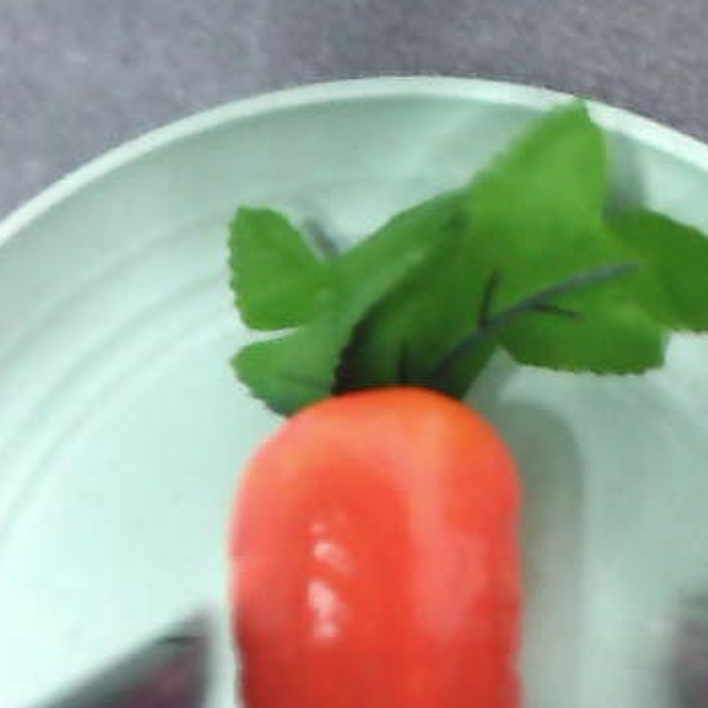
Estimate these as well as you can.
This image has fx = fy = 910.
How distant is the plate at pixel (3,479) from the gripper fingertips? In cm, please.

9.3 cm

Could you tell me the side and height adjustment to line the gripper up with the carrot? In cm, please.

left 0.8 cm; up 1.2 cm

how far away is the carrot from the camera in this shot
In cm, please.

11.4 cm

